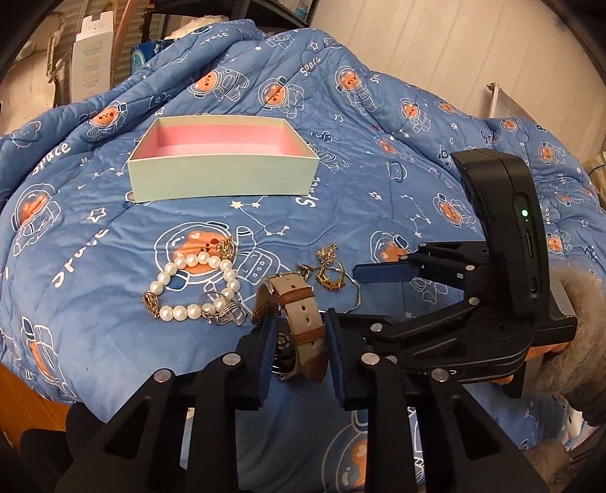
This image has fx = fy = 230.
Let me check the distance from point (x=135, y=127) to point (x=145, y=173). [inches] About 9.6 inches.
Let me check the distance from point (x=344, y=228) to point (x=421, y=77). [inches] About 54.8 inches.
Let me check the distance from point (x=221, y=256) to point (x=303, y=196). [inches] About 5.2 inches.
Which would the camera see as farther away: point (x=221, y=256) or point (x=344, y=228)? Point (x=344, y=228).
Identify whichever of point (x=421, y=77) and point (x=303, y=196) lies farther from the camera. Point (x=421, y=77).
For point (x=135, y=127) and point (x=145, y=173), how much farther from the camera is the first in inches? About 4.6 inches.
How far is point (x=444, y=263) from me, looking through this camera in inches? About 5.7 inches.
